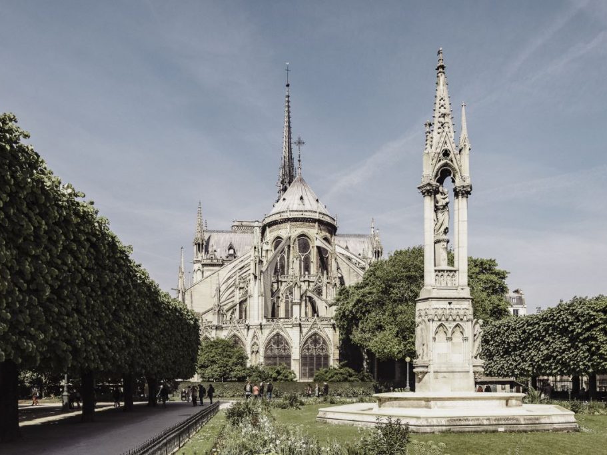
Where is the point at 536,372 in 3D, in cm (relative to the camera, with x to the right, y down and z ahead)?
(1387, 864, 3984)

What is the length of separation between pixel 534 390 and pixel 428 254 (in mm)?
15093

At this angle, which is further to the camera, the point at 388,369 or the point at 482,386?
the point at 388,369

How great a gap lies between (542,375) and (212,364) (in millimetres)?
39208

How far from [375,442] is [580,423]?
14525mm

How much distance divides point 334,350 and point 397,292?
24.3 m

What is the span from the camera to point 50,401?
5685 centimetres

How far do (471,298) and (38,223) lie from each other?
44.7ft

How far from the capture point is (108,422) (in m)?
29.6

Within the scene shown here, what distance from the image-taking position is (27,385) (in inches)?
2418

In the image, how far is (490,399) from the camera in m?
20.0

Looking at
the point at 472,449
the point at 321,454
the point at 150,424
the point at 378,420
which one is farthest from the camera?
the point at 150,424

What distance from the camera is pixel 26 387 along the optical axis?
2257 inches

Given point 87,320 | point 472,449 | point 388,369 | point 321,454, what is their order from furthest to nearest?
1. point 388,369
2. point 87,320
3. point 472,449
4. point 321,454

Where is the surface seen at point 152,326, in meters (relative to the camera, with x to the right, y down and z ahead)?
(-7.87, 5.14, 34.88)

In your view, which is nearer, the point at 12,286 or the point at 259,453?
the point at 259,453

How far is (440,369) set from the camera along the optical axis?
20.9 m

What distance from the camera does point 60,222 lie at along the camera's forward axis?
837 inches

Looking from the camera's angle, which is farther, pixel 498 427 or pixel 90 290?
pixel 90 290

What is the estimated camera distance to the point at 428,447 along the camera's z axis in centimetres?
1342

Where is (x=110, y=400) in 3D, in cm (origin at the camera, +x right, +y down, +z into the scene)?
(-1733, 1548, 6010)

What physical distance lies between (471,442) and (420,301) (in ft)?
21.8

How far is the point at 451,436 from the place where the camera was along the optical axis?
16.7 metres
